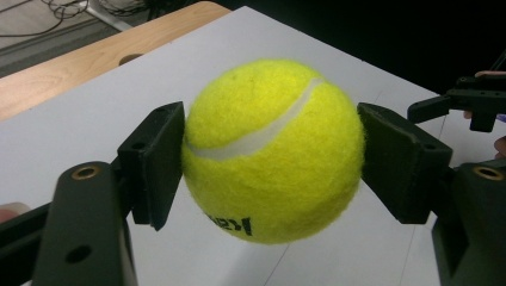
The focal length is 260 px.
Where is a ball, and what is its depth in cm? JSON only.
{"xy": [273, 148], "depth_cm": 6.4}
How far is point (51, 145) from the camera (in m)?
0.251
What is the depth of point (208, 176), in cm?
7.1
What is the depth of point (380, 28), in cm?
79.1
